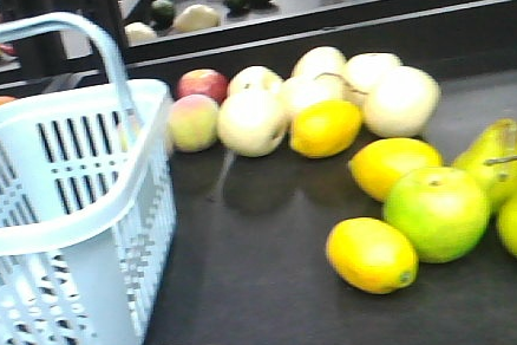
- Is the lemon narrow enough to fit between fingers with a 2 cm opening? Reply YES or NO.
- NO.
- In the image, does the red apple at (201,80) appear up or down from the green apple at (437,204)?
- Up.
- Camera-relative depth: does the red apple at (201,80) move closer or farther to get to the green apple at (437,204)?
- Closer.
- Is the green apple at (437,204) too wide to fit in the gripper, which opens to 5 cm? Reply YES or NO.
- YES.
